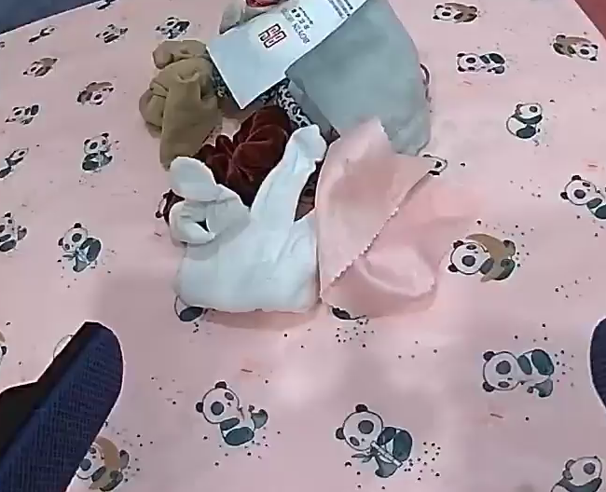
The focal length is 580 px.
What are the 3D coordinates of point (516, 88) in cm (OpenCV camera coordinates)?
(14.2, -10.3, 35.3)

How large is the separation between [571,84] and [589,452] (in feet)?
0.798

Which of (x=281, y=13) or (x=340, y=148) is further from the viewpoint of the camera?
(x=281, y=13)

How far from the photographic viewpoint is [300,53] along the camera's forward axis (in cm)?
33.3

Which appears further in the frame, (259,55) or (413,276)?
(259,55)

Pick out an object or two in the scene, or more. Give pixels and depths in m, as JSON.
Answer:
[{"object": "pink panda cloth", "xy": [250, 480], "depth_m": 0.249}, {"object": "grey pouch", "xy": [371, 78], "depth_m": 0.303}, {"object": "white cloth", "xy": [250, 247], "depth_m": 0.288}]

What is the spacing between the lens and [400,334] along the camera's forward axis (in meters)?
0.275

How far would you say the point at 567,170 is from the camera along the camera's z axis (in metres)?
0.307

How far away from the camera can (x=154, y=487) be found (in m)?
0.253

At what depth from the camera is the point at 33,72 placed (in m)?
0.480

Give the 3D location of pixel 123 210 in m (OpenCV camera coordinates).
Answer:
(-0.115, -0.020, 0.355)

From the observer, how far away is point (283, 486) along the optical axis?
0.244 m

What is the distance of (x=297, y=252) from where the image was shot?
0.277 m

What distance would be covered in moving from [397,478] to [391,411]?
32mm

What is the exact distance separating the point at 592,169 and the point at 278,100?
0.192 m

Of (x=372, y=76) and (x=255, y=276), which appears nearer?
(x=255, y=276)

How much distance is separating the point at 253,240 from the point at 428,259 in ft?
0.295

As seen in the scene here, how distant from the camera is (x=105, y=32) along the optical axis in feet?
1.613
